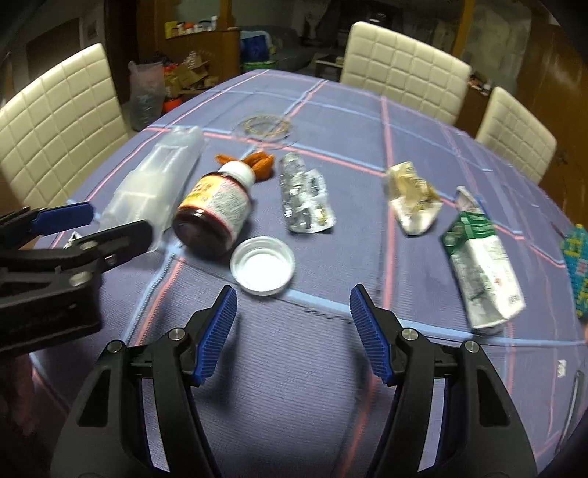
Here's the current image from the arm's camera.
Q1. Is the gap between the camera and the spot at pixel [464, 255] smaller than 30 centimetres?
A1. yes

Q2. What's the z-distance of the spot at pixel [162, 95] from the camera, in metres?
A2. About 1.627 metres.

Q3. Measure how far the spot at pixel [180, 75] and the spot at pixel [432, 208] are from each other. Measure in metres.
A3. I get 2.426 metres.

